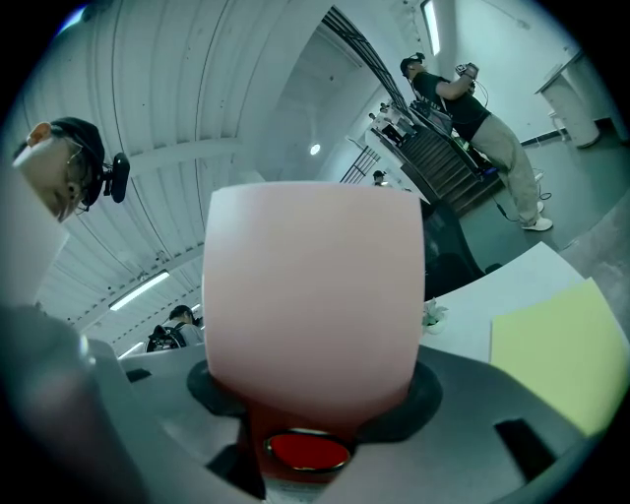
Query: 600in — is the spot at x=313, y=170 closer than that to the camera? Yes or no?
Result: Yes.
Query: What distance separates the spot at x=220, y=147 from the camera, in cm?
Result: 114.4cm.
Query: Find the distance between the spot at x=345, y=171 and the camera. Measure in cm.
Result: 616.3cm.
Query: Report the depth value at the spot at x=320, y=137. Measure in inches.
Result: 203.5in.
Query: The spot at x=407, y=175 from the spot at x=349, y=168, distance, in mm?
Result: 4654mm.
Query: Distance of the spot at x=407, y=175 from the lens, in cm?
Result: 200.9cm.
